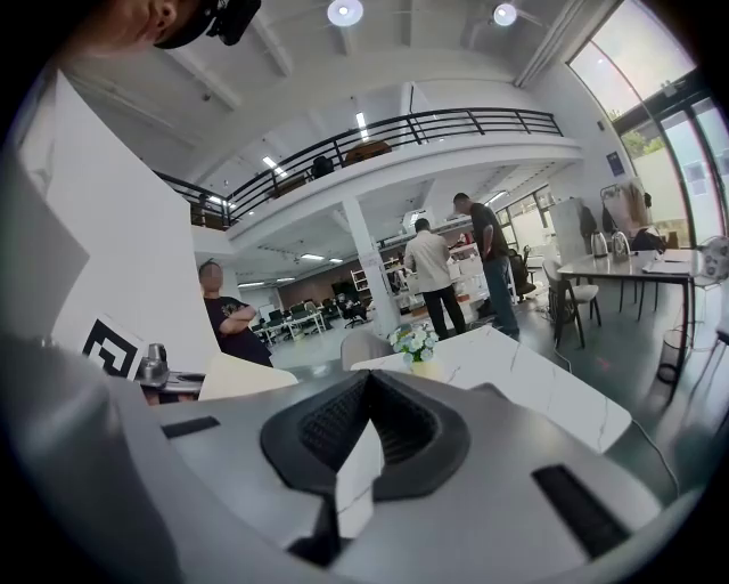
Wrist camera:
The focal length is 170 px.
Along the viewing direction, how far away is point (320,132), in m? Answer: 4.215 m
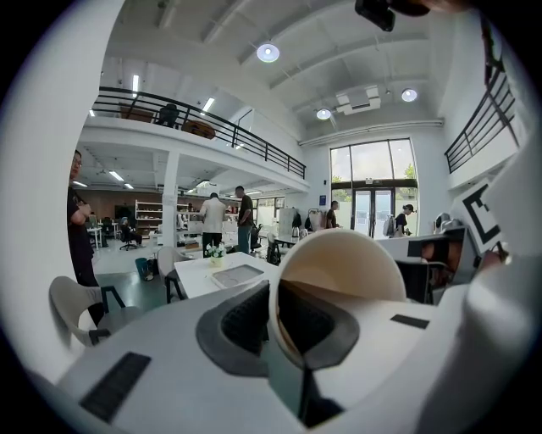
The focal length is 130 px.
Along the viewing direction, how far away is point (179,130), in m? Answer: 1.937 m
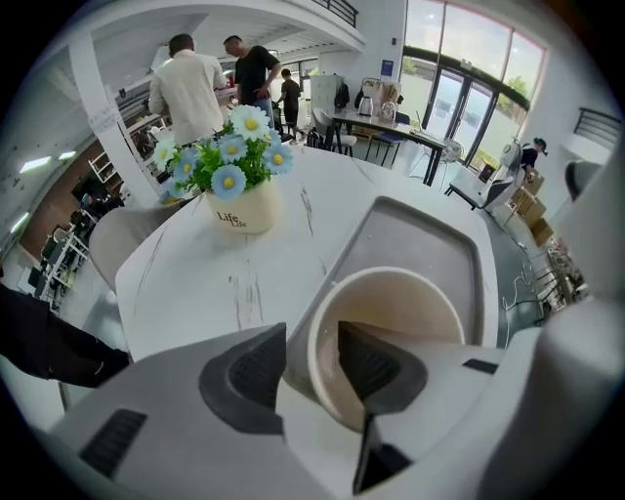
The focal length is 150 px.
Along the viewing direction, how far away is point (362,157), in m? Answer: 2.129 m
